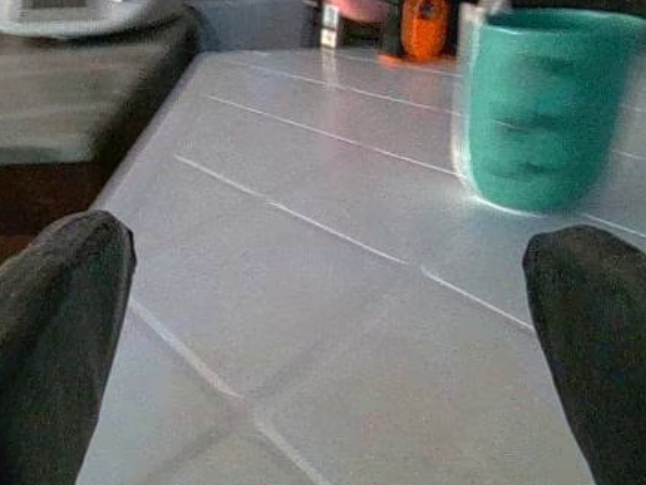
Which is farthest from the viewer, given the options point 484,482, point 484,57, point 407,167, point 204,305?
point 407,167

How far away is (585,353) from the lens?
0.088 m

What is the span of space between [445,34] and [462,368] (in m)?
0.506

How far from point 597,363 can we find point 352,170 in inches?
11.80

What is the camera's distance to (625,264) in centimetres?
8.6

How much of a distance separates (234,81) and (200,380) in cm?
44.7

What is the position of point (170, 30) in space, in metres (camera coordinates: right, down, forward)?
(-0.219, -0.304, 0.835)

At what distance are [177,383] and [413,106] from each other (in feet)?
1.186

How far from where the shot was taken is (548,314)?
0.327 ft

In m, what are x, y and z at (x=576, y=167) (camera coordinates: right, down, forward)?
(0.124, -0.037, 0.307)

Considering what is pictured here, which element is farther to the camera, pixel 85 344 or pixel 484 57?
pixel 484 57

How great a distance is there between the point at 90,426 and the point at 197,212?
0.252 m

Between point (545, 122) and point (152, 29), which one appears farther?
point (152, 29)

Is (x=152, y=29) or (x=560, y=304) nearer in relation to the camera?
(x=560, y=304)

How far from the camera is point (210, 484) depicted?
16.7 centimetres

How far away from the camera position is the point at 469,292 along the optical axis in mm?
256

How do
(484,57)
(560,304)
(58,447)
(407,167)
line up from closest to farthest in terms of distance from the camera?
(58,447), (560,304), (484,57), (407,167)

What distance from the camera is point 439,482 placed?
6.72 inches

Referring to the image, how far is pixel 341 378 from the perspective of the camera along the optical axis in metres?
0.207

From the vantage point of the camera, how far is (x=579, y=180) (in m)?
0.312

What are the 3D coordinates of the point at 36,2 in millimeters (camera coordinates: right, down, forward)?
(-377, -317, 749)

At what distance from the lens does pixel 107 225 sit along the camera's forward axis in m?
0.090

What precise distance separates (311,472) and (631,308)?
11.7 cm
